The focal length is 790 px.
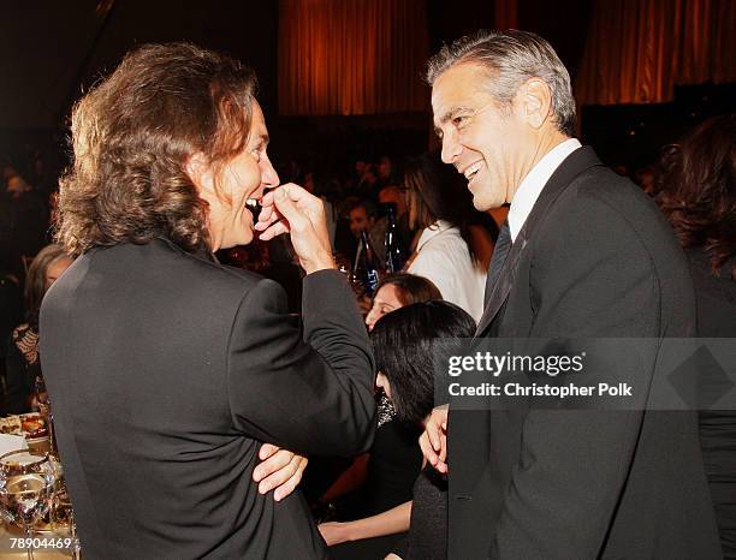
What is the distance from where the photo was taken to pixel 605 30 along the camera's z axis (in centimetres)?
853

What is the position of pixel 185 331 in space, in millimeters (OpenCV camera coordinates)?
(-235, 66, 1024)

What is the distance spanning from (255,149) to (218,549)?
0.59 meters

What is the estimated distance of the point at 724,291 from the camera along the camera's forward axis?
1796 mm

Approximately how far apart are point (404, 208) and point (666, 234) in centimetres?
530

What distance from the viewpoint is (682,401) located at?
129 cm

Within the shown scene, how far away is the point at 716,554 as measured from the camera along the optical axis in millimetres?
1340

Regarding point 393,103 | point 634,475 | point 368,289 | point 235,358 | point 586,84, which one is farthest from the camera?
point 393,103

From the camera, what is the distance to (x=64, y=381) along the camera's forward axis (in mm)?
1113

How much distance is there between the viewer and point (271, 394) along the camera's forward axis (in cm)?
104

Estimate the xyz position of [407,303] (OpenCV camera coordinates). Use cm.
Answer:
(14, 9, 293)

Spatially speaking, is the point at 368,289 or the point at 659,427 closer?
the point at 659,427

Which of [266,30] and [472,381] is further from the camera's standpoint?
[266,30]

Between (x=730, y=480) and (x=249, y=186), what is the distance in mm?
1347

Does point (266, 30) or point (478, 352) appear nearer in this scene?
point (478, 352)

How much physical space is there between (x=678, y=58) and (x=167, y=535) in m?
8.28

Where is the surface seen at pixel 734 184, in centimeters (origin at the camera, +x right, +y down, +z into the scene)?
(87, -23, 189)

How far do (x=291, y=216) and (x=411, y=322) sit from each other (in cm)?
87

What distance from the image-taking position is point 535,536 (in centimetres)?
113

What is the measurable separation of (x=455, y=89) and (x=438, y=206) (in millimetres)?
2125

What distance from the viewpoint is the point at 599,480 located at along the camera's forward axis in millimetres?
1133

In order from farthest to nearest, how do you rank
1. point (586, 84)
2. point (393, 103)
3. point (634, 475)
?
point (393, 103) → point (586, 84) → point (634, 475)

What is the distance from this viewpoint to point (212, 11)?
38.2 feet
